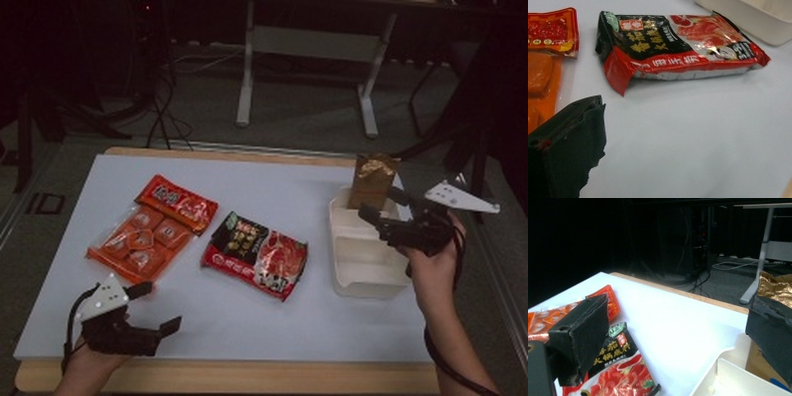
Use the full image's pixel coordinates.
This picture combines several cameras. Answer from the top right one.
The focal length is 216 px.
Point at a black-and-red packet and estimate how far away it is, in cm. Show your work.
Pixel: (681, 41)
Edge pixels: (597, 53), (766, 54)
Apparent size = √((766 − 597)² + (54 − 53)²) = 169 px
Real size ≈ 21.7 cm
Distance = focal length × real size ÷ apparent size = 216 × 21.7 ÷ 169 = 27.7 cm
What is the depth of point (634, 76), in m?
0.246
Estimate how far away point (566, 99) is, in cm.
21.3
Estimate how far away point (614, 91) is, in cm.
23.4
